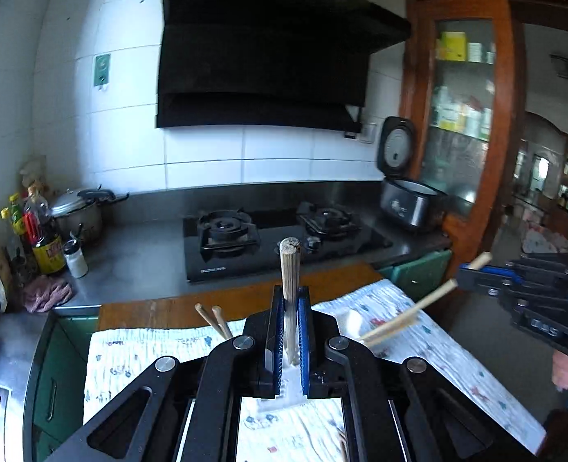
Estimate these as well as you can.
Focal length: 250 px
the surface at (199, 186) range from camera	1018 millimeters
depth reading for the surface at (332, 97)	952 millimeters
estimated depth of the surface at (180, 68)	695 millimeters
